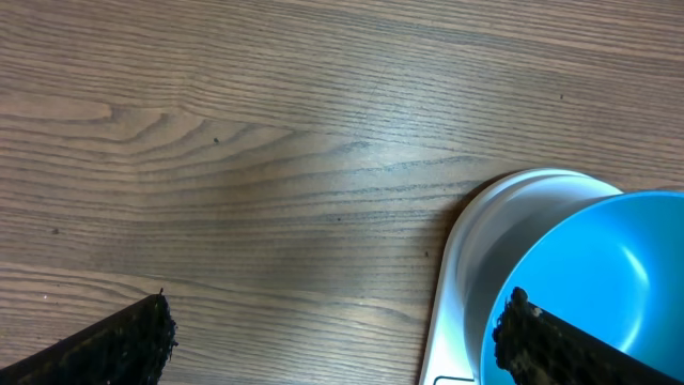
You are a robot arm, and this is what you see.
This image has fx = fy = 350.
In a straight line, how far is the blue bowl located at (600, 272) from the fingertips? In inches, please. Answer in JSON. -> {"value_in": 8.4}
